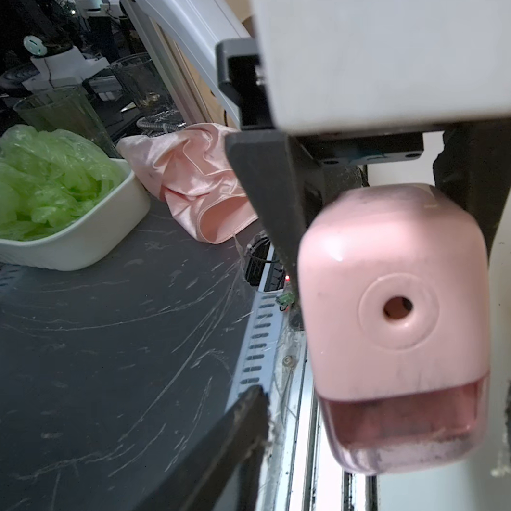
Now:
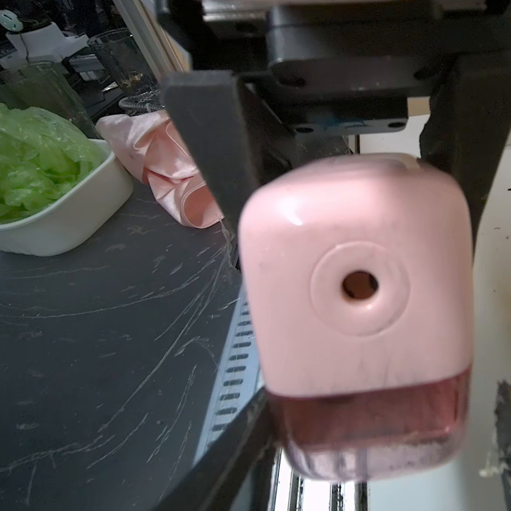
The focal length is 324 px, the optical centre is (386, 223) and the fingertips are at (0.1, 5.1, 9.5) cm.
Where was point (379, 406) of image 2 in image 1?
[407, 408]
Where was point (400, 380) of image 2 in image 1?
[430, 385]
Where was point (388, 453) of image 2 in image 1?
[418, 448]
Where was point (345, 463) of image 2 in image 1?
[381, 458]
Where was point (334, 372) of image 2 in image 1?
[376, 379]
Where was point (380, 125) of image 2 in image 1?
[398, 156]
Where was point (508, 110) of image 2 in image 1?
out of view
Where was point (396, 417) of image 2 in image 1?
[423, 418]
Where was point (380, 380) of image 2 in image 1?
[414, 386]
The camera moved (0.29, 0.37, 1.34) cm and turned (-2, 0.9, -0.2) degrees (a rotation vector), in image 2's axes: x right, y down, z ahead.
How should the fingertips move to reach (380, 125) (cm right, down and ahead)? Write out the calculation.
In image 1: (398, 156)
Lens distortion: small
Corrected for the turn = (398, 156) rotated by (2, -0.9, 0.2) degrees = (393, 144)
Disparity in y = 144 - 125 = 19 px
Pixels from centre = 144 - 223 = -79 px
Depth = (focal length · move down - pixels from centre · move ahead) / disparity = (324 · 0.37 - (-79) · 1.34) / 19 = (119.88 - (-105.86)) / 19 = 225.74 / 19 = 11.9 cm
Right of the camera ≈ -0.2 cm
Down from the camera ≈ -3.3 cm
Offset = (right, down, depth) - fingertips = (-0.2, -3.3, 11.9) - (0.1, 5.1, 9.5) = (-0.3, -8.4, 2.4) cm
Between the fingers? no
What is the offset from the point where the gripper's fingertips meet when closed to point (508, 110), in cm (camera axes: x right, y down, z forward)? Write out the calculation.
In image 1: out of view, so can't triangulate
Depth by eye ≈ 8.9 cm
Right of the camera ≈ 3.3 cm
Down from the camera ≈ -2.9 cm
Offset = (right, down, depth) - fingertips = (3.3, -2.9, 8.9) - (0.1, 5.1, 9.5) = (3.2, -8.0, -0.6) cm
Between the fingers? no
